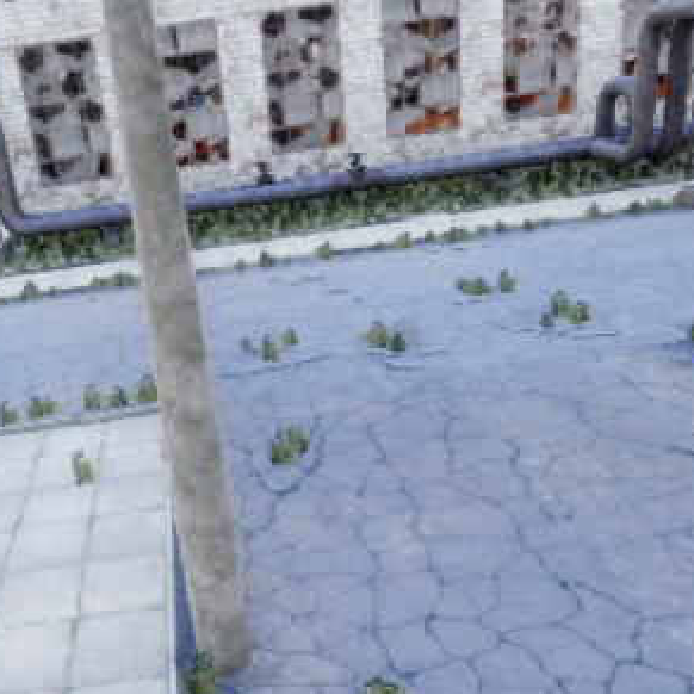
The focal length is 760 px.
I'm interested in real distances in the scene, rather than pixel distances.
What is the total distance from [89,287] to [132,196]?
15363 mm

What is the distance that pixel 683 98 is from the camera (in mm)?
25088

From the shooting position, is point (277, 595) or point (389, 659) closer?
point (389, 659)

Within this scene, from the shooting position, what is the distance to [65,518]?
31.3 ft

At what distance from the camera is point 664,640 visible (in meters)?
7.49

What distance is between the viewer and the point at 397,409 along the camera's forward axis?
40.1 feet

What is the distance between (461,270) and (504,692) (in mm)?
13261

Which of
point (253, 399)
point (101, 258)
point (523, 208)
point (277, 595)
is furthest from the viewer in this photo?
point (523, 208)

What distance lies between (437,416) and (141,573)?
5.27m

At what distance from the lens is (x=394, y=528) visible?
9198 millimetres

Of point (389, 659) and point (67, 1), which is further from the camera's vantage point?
point (67, 1)

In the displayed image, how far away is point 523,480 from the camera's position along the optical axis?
33.2 feet

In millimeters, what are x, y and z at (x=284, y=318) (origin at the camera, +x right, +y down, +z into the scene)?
(-1443, -616, 16740)

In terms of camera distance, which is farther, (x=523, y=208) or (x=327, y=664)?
(x=523, y=208)

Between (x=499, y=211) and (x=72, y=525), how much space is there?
18795 millimetres

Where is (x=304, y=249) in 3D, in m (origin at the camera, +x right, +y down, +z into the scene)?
(-1.39, -2.85, 22.59)

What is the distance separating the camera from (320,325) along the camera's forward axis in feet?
53.0

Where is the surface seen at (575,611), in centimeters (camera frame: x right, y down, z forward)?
(210, 255, 785)

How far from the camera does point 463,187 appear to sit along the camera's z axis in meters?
28.0

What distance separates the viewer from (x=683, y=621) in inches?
304

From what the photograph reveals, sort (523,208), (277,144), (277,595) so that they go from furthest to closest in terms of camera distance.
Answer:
(277,144) > (523,208) > (277,595)

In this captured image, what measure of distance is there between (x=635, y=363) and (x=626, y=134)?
1829 cm

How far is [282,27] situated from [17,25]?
21182 mm
